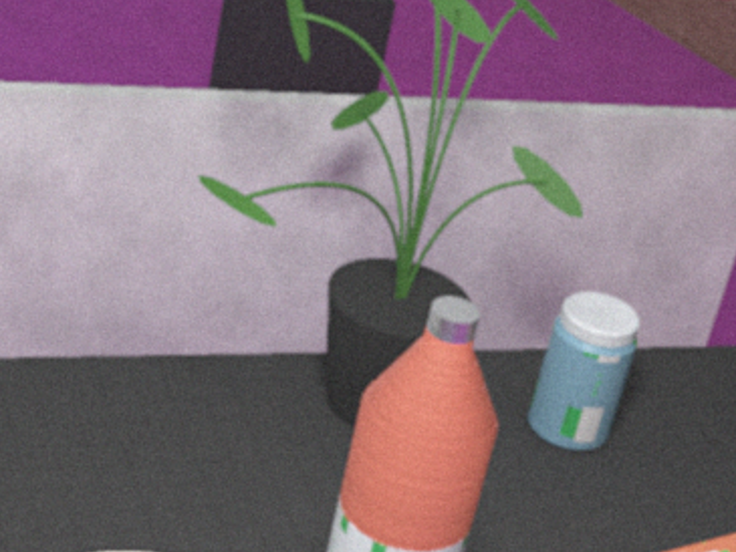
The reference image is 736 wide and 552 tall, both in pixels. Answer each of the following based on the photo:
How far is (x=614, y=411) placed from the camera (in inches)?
65.68

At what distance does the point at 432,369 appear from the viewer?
1.225m

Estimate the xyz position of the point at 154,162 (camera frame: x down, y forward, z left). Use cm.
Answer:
(-10.5, 185.8, 19.6)

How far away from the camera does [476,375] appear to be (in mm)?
1239

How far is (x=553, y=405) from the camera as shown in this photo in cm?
165.6

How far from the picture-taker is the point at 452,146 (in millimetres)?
1948

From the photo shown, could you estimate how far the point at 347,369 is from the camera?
1.614 metres

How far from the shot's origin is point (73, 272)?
1897mm

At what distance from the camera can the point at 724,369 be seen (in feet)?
6.028

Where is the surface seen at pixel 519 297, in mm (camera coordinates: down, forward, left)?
(22, 2077, -157)

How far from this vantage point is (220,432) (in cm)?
160.5
